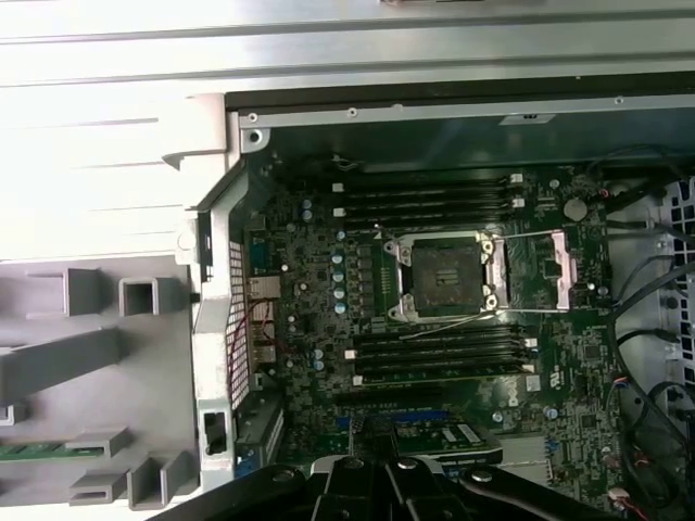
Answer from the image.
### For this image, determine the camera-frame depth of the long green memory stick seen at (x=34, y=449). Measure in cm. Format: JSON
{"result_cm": 35}

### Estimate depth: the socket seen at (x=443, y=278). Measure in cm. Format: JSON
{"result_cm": 36}

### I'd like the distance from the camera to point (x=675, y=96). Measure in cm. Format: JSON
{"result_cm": 22}

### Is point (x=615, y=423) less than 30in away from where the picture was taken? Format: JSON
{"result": true}

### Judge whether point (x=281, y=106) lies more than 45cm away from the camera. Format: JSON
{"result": false}

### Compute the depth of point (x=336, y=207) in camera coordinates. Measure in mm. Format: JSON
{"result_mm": 352}

